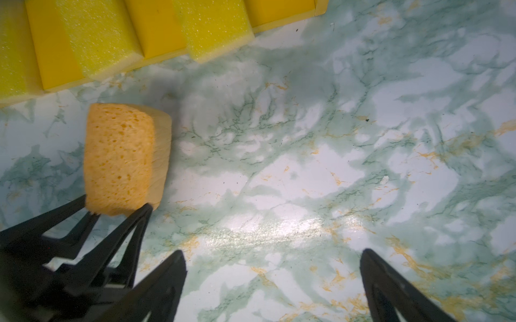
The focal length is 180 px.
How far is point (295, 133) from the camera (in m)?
0.216
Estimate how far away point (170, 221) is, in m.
0.249
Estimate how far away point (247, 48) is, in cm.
21.3
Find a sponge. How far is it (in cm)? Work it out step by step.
Location: (128, 130)
Edge pixels: (121, 213), (131, 104)
Span in pixels = sqrt((131 - 121)^2 + (213 - 104)^2) = 109 px
Physical span ≈ 10.9 cm
Depth = focal length * physical span / span in pixels = 180 * 10.9 / 109 = 18.0 cm
